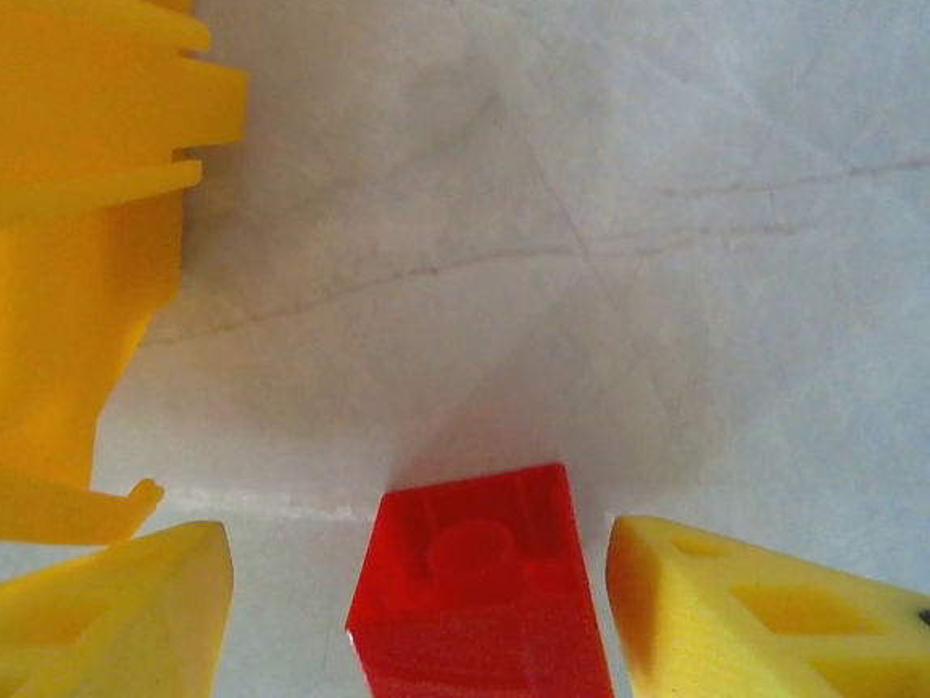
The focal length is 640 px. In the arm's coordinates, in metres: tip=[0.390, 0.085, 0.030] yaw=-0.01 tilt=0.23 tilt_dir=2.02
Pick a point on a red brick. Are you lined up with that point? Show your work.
Red brick: at (479, 602)
Spot straight below the gripper: (416, 552)
Error right in the picture ≈ 0.010 m
Error up in the picture ≈ -0.001 m
Picture right, in the arm's axes = (cos(yaw), sin(yaw)) = (cos(-0.01), sin(-0.01)) = (1.000, -0.010)
Picture up, in the arm's axes = (-sin(yaw), cos(yaw)) = (0.010, 1.000)
Move = error right × picture right + error up × picture up = 0.010 × (1.000, -0.010) + (-0.001) × (0.010, 1.000) = (0.010, -0.001) m
Target = tip + move = (0.390, 0.085) + (0.010, -0.001) = (0.400, 0.084) m
Distance to move = √(0.010² + (-0.001)²) = 0.010 m
Lined up (within 0.02 m)? 0.010 < 0.02, so yes
